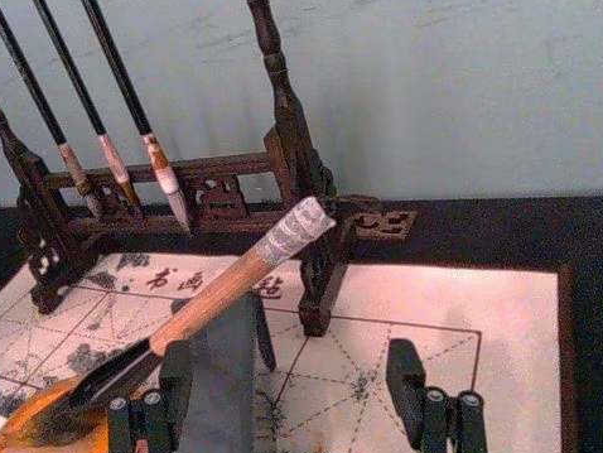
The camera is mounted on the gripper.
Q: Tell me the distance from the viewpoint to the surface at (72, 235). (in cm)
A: approximately 42.2 centimetres
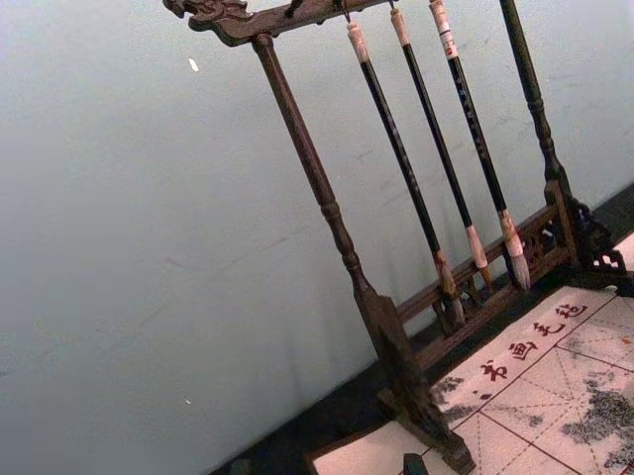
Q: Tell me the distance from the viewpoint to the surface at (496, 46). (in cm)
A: approximately 42.2 centimetres
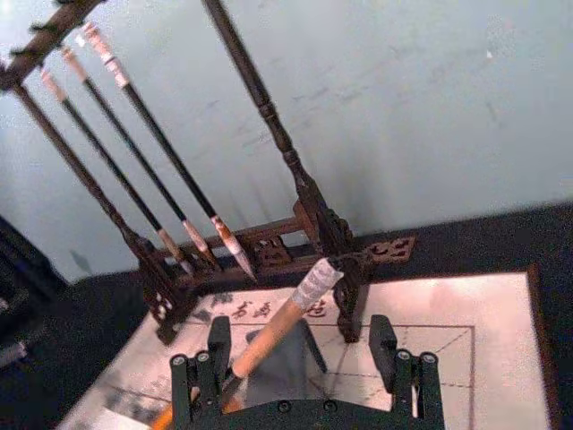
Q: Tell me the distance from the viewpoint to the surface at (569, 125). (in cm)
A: approximately 29.0 centimetres
